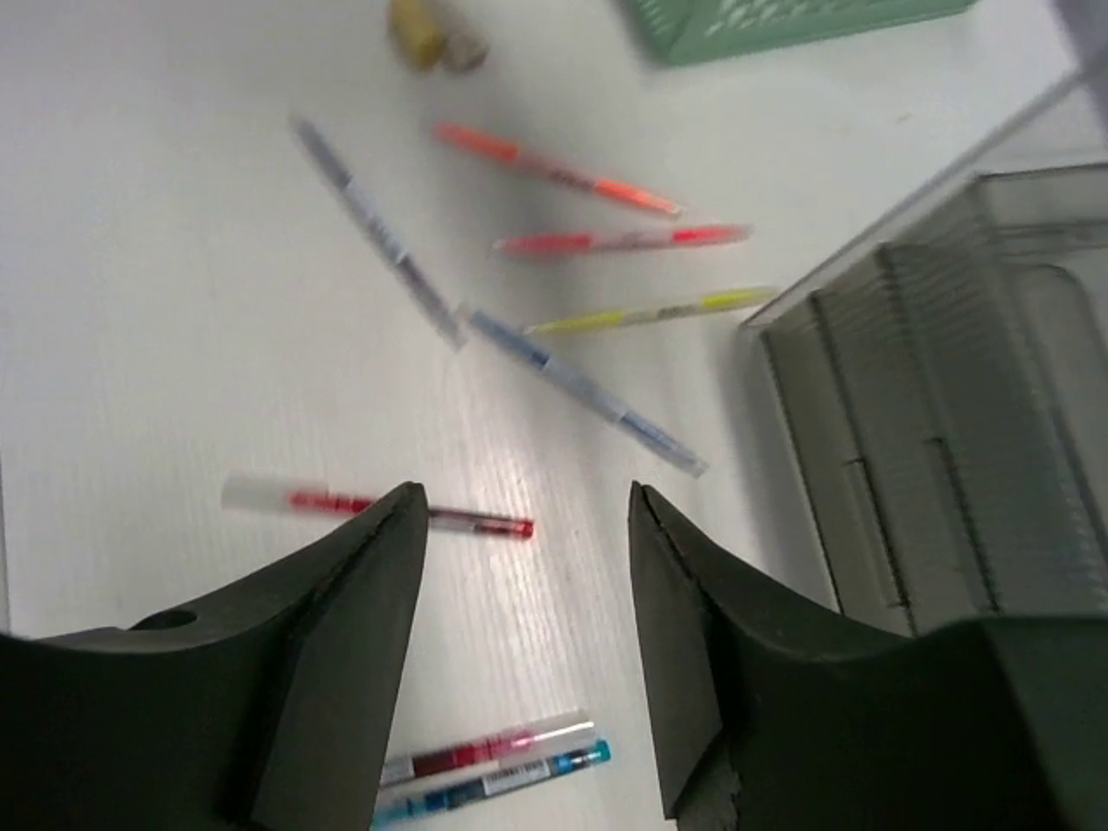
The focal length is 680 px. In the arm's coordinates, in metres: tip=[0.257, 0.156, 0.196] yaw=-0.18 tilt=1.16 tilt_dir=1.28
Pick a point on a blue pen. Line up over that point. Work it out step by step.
Blue pen: at (560, 373)
Going straight down, the gripper lands at: (446, 556)
Offset right in the picture ~ 0.054 m
Offset up in the picture ~ 0.095 m
Picture right, in the arm's axes = (cos(yaw), sin(yaw)) = (cos(-0.18), sin(-0.18)) = (0.984, -0.179)
Picture up, in the arm's axes = (-sin(yaw), cos(yaw)) = (0.179, 0.984)
Move = offset right * picture right + offset up * picture up = 0.054 * (0.984, -0.179) + 0.095 * (0.179, 0.984) = (0.070, 0.084) m
New position = tip + move = (0.257, 0.156) + (0.070, 0.084) = (0.327, 0.240) m
Distance to move = sqrt(0.070**2 + 0.084**2) = 0.109 m
Already lined up (within 0.02 m)? 0.109 >= 0.02, so no
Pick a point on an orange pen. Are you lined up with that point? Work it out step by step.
Orange pen: at (509, 154)
Going straight down, the gripper lands at: (446, 556)
Offset right in the picture ~ 0.023 m
Offset up in the picture ~ 0.220 m
Picture right, in the arm's axes = (cos(yaw), sin(yaw)) = (cos(-0.18), sin(-0.18)) = (0.984, -0.179)
Picture up, in the arm's axes = (-sin(yaw), cos(yaw)) = (0.179, 0.984)
Move = offset right * picture right + offset up * picture up = 0.023 * (0.984, -0.179) + 0.220 * (0.179, 0.984) = (0.062, 0.212) m
New position = tip + move = (0.257, 0.156) + (0.062, 0.212) = (0.319, 0.368) m
Distance to move = sqrt(0.062**2 + 0.212**2) = 0.221 m
Lined up (within 0.02 m)? 0.221 >= 0.02, so no
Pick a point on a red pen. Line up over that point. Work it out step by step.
Red pen: at (710, 234)
Going straight down, the gripper lands at: (446, 556)
Offset right in the picture ~ 0.143 m
Offset up in the picture ~ 0.187 m
Picture right, in the arm's axes = (cos(yaw), sin(yaw)) = (cos(-0.18), sin(-0.18)) = (0.984, -0.179)
Picture up, in the arm's axes = (-sin(yaw), cos(yaw)) = (0.179, 0.984)
Move = offset right * picture right + offset up * picture up = 0.143 * (0.984, -0.179) + 0.187 * (0.179, 0.984) = (0.174, 0.158) m
New position = tip + move = (0.257, 0.156) + (0.174, 0.158) = (0.431, 0.314) m
Distance to move = sqrt(0.174**2 + 0.158**2) = 0.235 m
Already lined up (within 0.02 m)? 0.235 >= 0.02, so no
